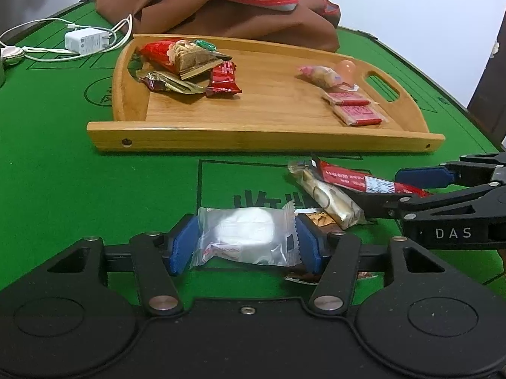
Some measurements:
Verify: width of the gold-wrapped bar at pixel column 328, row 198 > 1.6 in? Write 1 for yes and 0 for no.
0
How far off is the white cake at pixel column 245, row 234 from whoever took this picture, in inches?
5.8 in.
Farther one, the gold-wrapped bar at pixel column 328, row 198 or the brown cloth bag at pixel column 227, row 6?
The brown cloth bag.
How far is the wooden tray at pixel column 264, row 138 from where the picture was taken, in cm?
22.8 cm.
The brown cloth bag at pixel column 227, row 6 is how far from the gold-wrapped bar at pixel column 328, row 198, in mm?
343 mm.
